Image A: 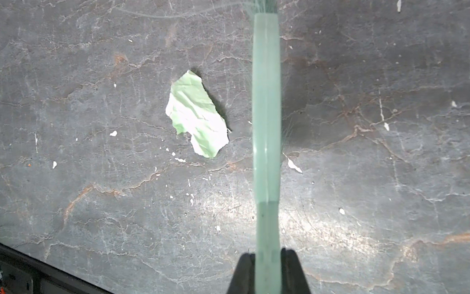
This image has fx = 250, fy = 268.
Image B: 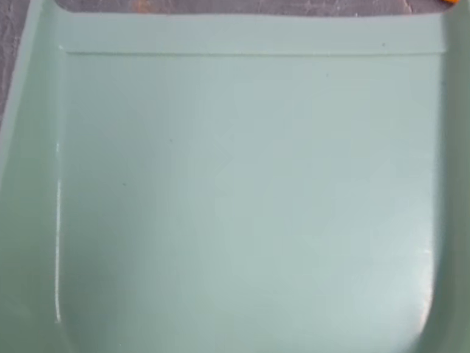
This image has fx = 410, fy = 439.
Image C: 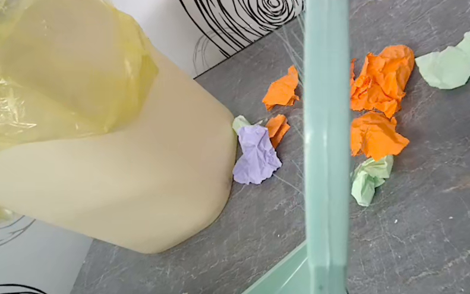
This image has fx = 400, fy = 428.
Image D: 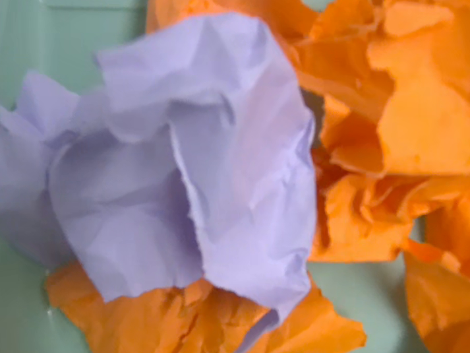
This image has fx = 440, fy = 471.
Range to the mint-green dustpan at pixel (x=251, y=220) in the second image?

around 127 mm

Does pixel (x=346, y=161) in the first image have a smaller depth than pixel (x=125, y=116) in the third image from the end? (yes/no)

no

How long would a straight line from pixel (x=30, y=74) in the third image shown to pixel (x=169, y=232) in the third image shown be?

around 227 mm

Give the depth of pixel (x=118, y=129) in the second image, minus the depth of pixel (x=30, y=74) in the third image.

-241 mm

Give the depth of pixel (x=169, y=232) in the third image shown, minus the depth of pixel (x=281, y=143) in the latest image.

438 mm

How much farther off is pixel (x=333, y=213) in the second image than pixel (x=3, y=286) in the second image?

around 23 mm

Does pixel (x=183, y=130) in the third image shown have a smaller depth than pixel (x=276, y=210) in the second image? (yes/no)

no

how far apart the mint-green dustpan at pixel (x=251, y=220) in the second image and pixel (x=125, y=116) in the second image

around 53 mm

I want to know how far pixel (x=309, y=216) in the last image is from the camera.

around 89 mm

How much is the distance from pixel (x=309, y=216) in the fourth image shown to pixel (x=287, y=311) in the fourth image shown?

around 20 mm

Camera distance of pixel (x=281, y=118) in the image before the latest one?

around 496 mm

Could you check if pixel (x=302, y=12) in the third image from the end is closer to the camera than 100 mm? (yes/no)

no

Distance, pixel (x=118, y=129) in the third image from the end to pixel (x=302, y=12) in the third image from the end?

around 128 mm

